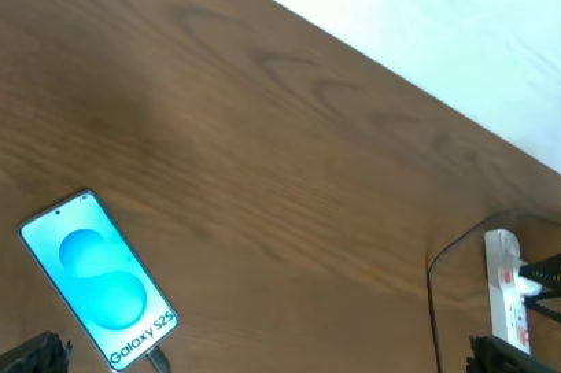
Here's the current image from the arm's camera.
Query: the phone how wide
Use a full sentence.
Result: In reality, the phone is 68 mm wide.
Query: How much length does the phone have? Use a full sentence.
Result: Based on the photo, the length of the phone is estimated at 146 mm.
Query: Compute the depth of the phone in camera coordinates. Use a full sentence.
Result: From where the picture was taken, the phone is about 373 mm away.
